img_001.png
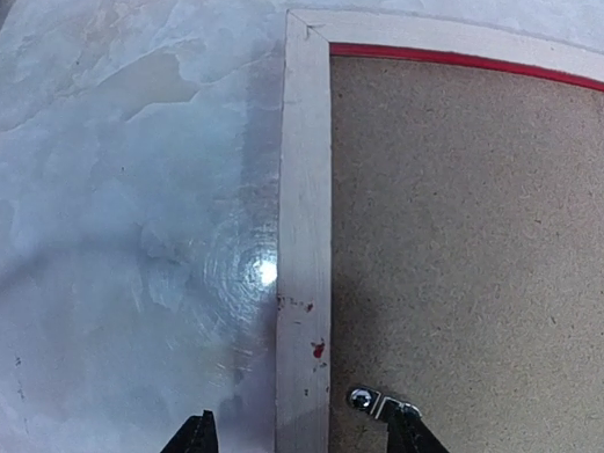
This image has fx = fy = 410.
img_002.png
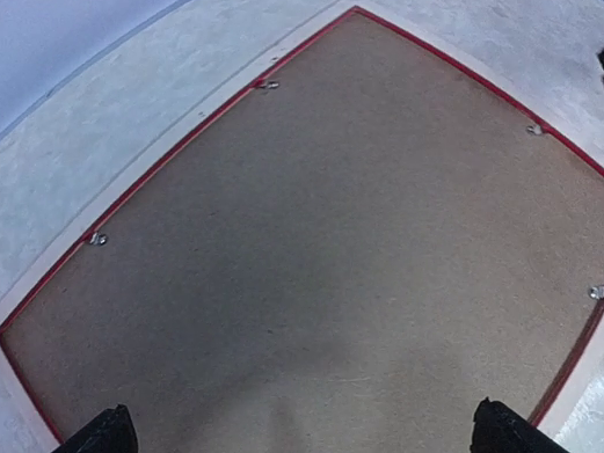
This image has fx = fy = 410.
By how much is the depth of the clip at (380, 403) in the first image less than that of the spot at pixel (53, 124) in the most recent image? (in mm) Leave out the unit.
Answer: 213
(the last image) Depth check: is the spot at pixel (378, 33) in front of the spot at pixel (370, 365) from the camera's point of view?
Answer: No.
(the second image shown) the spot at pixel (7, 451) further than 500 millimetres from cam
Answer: No.
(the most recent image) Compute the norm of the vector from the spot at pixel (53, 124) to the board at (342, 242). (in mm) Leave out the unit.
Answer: 289
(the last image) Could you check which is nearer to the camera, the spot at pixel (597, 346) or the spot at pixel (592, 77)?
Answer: spot at pixel (597, 346)
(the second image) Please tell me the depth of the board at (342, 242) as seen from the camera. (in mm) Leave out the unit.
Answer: 266
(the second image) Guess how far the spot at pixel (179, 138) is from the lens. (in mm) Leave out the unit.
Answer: 302
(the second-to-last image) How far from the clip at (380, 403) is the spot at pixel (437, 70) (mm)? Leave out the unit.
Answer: 118
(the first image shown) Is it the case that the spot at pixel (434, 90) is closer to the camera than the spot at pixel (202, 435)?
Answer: No.
